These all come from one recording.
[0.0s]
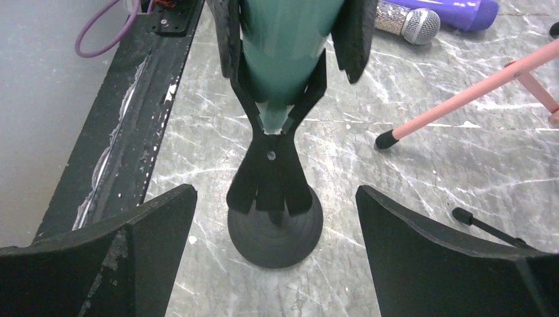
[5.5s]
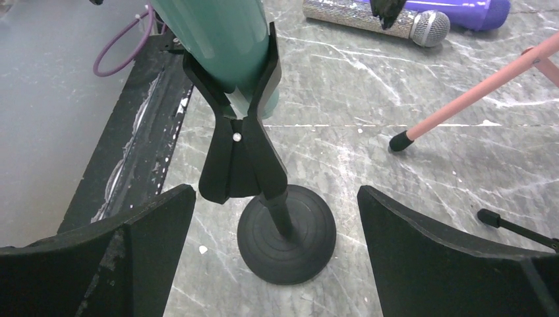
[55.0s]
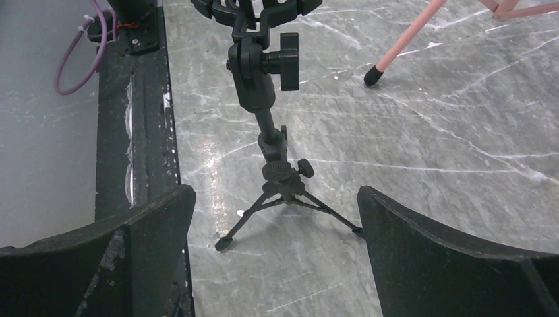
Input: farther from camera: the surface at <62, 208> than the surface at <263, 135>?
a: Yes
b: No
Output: a
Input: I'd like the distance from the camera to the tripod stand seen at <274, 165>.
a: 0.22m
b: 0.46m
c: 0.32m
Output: a
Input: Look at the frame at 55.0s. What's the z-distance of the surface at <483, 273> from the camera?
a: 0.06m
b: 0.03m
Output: a
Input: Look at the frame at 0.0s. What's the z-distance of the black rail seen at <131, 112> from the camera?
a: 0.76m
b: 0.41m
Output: b
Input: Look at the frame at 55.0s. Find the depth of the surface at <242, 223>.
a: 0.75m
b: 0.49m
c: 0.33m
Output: c
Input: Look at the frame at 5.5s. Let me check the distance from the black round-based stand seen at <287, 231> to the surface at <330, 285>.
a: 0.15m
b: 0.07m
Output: b
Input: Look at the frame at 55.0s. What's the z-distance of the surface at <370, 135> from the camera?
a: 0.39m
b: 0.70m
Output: a
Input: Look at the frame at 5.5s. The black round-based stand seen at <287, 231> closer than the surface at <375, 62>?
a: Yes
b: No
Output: a
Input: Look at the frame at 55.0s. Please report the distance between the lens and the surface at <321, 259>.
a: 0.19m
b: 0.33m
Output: b
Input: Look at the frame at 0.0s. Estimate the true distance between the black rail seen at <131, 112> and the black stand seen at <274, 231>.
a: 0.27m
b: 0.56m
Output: a
